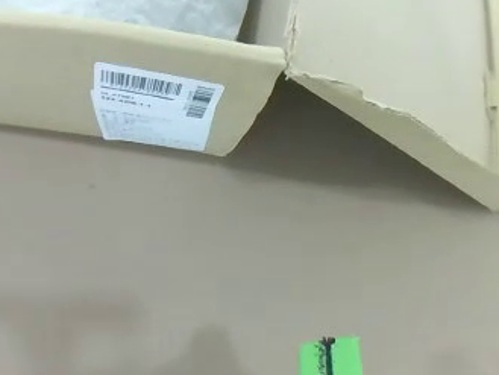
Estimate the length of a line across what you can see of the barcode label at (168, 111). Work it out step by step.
Actual size ≈ 5.2 cm
Opposite edges: (93, 99), (213, 119)
Size in the image = √((213 − 93)² + (119 − 99)²) = 122 px
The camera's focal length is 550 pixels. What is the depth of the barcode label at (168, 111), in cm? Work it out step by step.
Depth = focal length × actual size ÷ size in the image = 550 × 5.2 ÷ 122 = 23.4 cm
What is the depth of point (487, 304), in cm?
32.2
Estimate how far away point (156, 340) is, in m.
0.28
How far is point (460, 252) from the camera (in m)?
0.32
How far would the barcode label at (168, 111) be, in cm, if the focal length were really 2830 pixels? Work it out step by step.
Depth = focal length × actual size ÷ size in the image = 2830 × 5.2 ÷ 122 = 120.6 cm
